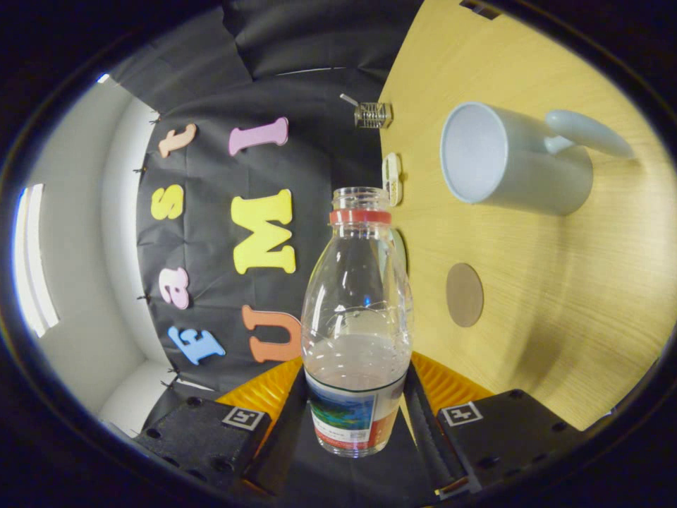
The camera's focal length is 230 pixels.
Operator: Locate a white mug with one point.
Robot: (508, 159)
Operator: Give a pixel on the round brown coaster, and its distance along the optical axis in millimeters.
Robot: (464, 295), 318 mm
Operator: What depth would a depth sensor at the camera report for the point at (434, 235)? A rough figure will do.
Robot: Approximately 421 mm.
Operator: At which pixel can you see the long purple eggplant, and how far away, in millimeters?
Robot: I don't see the long purple eggplant anywhere in the frame.
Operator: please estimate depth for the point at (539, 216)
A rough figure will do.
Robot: About 165 mm.
